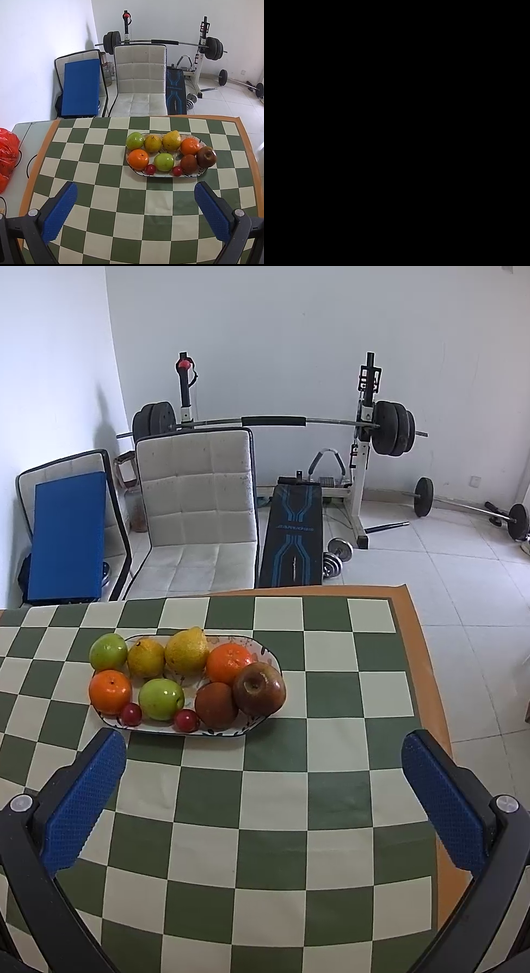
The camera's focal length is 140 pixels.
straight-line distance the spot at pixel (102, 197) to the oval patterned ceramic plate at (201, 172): 306 millimeters
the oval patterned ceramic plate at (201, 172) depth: 377 millimeters
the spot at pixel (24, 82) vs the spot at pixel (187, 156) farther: the spot at pixel (24, 82)
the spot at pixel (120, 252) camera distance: 274 millimeters
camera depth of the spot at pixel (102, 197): 380 millimeters
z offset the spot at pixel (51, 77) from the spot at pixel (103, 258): 706 millimeters
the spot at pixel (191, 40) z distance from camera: 1656 millimeters
